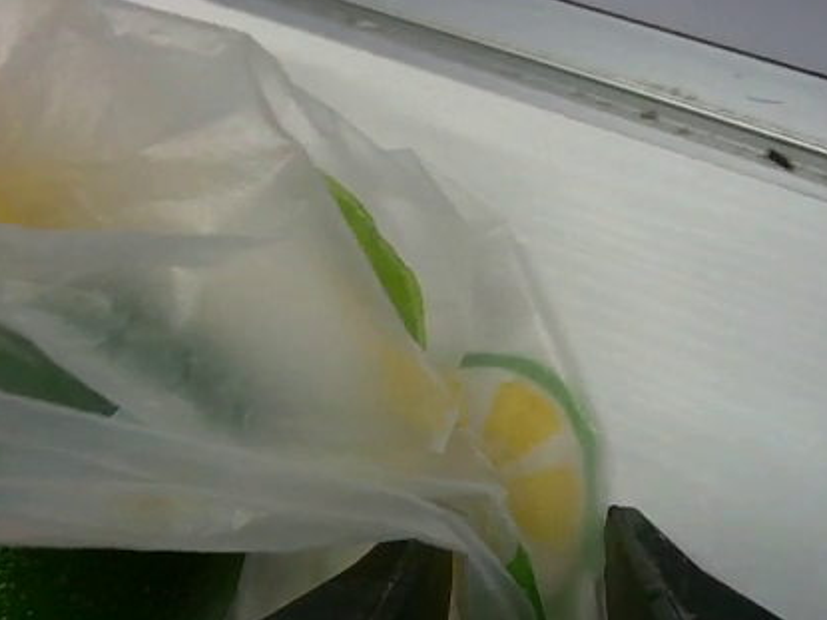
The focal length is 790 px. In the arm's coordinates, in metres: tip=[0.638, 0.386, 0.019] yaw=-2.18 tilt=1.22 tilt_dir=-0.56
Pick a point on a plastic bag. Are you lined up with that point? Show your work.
Plastic bag: pixel (196, 335)
Spot straight below the gripper: (525, 521)
Gap right in the picture ≈ -0.063 m
Gap up in the picture ≈ 0.035 m
Picture right, in the arm's axes = (cos(yaw), sin(yaw)) = (cos(-2.18), sin(-2.18)) = (-0.572, -0.820)
Picture up, in the arm's axes = (-sin(yaw), cos(yaw)) = (0.820, -0.572)
Move = gap right × picture right + gap up × picture up = -0.063 × (-0.572, -0.820) + 0.035 × (0.820, -0.572) = (0.065, 0.032) m
Target = tip + move = (0.638, 0.386) + (0.065, 0.032) = (0.703, 0.418) m
Distance to move = √(0.065² + 0.032²) = 0.072 m
Lined up (within 0.02 m)? 0.072 ≥ 0.02, so no
